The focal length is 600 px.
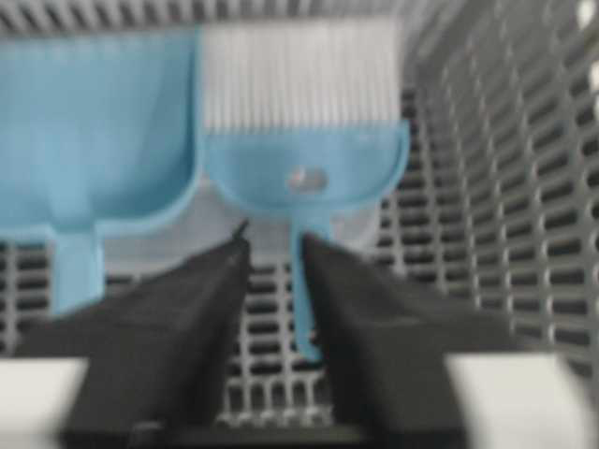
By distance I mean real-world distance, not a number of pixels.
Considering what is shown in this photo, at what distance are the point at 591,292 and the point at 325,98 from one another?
18.6 centimetres

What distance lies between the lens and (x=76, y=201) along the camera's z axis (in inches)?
14.24

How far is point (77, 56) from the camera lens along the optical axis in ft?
1.263

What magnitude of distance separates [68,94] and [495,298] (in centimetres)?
30.9

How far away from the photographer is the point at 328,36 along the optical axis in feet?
1.242

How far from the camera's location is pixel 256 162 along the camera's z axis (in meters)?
0.359

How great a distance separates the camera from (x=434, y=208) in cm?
43.9

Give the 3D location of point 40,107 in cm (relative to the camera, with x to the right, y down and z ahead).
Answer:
(-15.8, -7.2, 37.8)

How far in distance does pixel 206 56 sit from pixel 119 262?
13.9 cm

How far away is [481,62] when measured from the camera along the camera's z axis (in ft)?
1.308

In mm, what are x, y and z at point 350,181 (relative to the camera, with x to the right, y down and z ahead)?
(37, -24, 354)

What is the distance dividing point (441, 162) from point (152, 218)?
0.759ft

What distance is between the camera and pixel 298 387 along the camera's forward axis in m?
0.419

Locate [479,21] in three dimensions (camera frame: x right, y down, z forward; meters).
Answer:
(0.126, -0.132, 0.393)

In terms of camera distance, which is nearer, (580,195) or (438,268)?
(580,195)

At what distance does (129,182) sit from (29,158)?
0.211 feet

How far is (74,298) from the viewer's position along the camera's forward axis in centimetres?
29.7

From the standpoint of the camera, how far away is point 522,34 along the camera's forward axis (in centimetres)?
35.3

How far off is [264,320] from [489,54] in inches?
9.21
